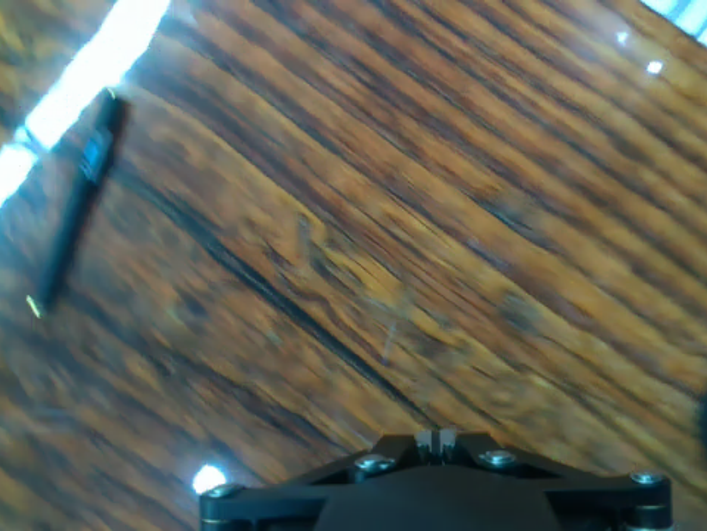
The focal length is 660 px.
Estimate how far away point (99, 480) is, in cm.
43.0
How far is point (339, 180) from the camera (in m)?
0.419
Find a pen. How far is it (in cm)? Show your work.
Pixel: (97, 152)
Opposite edges: (37, 315), (118, 98)
Size in the image = √((118 - 37)² + (315 - 98)²) = 232 px
Real size ≈ 14.7 cm
Depth = focal length · real size / size in the image = 660 · 14.7 / 232 = 41.8 cm
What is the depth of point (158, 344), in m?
0.425
